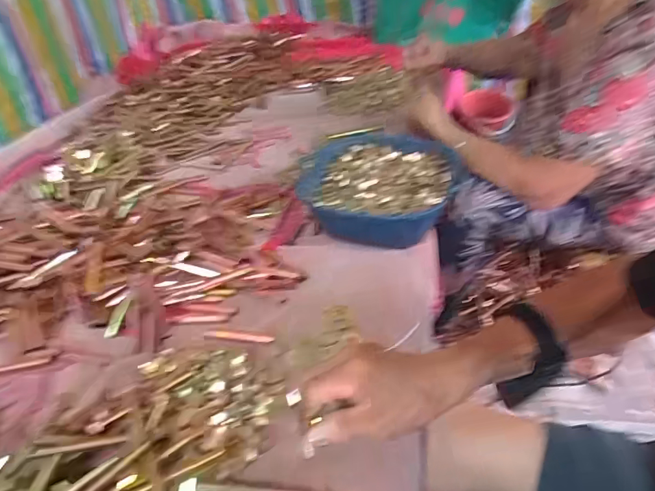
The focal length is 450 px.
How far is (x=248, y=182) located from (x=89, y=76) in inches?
29.63

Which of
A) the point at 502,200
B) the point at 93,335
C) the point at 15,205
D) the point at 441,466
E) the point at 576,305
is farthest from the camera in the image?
the point at 15,205

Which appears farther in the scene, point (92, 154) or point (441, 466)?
point (92, 154)

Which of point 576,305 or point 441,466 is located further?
point 441,466

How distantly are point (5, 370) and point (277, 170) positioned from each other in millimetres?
525

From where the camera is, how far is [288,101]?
3.683 ft

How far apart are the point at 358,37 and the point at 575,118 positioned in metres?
0.84

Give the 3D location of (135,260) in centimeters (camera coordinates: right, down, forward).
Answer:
(-25.3, 2.0, 59.1)

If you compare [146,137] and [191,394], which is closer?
[191,394]

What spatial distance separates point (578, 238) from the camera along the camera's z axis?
0.85 m

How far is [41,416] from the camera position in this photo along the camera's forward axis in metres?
0.47

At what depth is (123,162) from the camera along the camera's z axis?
0.83 meters

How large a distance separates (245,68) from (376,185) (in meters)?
0.74

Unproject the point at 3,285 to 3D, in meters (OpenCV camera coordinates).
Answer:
(-0.431, 0.054, 0.598)

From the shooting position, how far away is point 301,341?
0.52 meters

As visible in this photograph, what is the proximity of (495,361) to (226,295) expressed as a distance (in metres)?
0.33

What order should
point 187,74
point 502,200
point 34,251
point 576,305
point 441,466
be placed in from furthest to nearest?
point 187,74
point 502,200
point 34,251
point 441,466
point 576,305

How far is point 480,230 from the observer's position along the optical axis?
0.76 metres

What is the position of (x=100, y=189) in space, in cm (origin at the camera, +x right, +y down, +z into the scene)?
(-40.0, -9.9, 79.3)

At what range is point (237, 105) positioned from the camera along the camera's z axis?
3.560 feet

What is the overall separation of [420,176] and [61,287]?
1.714 feet

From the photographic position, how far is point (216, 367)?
476 mm

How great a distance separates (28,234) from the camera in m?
0.62
